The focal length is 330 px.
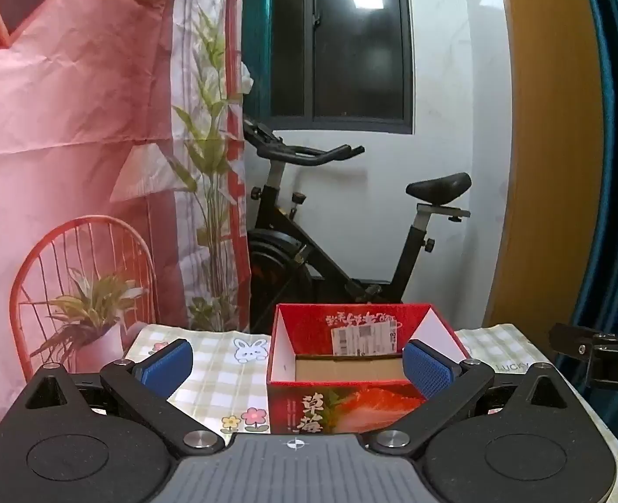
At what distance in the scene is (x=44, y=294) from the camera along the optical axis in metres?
0.435

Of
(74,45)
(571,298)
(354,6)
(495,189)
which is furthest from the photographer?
(354,6)

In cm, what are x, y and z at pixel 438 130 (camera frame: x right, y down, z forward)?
(57.2, -53.8, 129.0)

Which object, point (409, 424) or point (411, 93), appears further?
point (411, 93)

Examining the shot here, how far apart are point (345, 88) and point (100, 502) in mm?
1683

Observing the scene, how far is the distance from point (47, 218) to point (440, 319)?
29.00 inches

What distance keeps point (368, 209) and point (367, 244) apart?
0.543ft

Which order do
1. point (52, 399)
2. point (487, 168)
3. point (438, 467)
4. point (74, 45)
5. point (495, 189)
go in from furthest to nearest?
point (487, 168)
point (495, 189)
point (74, 45)
point (52, 399)
point (438, 467)

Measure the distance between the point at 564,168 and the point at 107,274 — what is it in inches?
45.70

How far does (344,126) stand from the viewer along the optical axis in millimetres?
1470

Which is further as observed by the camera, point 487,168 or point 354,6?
point 354,6

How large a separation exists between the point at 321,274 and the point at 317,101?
0.871 metres

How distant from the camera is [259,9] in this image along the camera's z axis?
1503 mm

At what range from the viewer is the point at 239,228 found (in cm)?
115.9

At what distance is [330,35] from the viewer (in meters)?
1.405

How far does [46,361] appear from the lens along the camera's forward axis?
0.432 m

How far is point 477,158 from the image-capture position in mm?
1207

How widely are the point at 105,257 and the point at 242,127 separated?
0.700 metres

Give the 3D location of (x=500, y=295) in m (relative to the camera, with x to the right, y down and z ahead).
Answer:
(0.560, 0.121, 0.827)

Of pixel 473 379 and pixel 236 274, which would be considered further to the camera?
pixel 236 274

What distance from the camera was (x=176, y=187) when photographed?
2.649ft

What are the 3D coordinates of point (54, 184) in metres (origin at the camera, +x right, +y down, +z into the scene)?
(-0.448, -0.126, 0.439)

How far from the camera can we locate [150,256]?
73.5 centimetres
